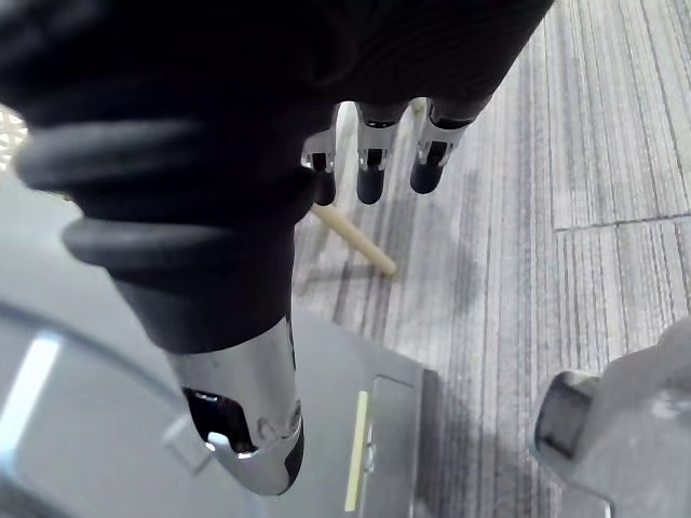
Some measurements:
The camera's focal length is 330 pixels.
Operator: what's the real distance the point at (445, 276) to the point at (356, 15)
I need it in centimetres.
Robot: roughly 43cm
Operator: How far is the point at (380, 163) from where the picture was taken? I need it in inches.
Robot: The point at (380, 163) sits about 6in away.
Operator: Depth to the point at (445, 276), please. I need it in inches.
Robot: It's about 18in away.
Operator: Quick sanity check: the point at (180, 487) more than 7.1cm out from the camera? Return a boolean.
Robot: true
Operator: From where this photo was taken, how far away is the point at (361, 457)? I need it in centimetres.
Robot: The camera is 28cm from the point at (361, 457).
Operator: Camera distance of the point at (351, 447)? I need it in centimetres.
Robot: Its depth is about 28cm.
